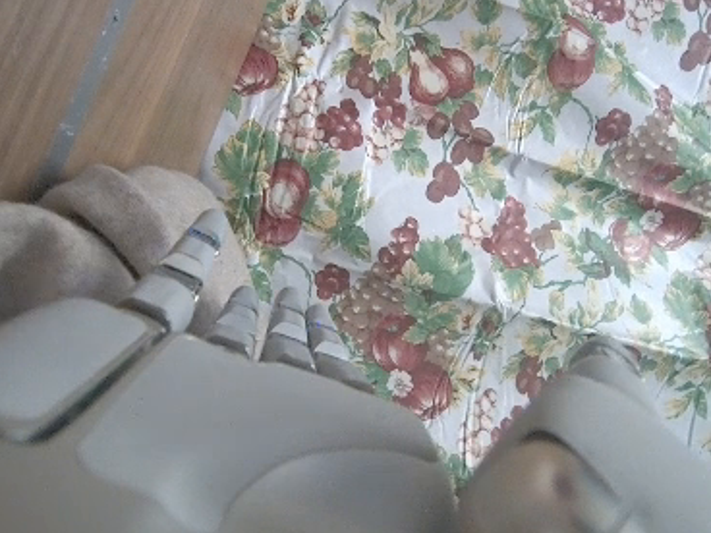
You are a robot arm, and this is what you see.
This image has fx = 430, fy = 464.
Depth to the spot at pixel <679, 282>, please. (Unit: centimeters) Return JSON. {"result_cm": 59.4}
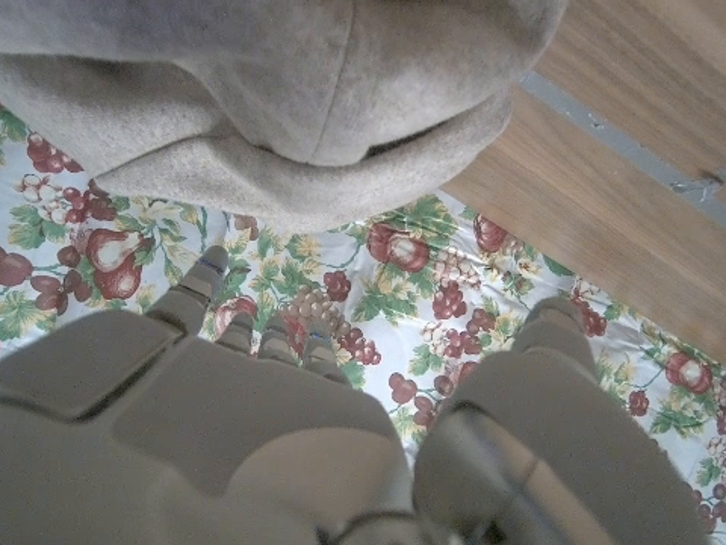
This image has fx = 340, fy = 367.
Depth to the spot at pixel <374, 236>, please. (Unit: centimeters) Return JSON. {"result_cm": 50.3}
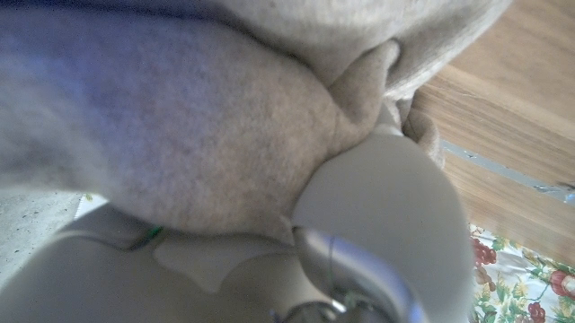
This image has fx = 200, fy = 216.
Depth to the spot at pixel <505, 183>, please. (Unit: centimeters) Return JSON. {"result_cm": 16.7}
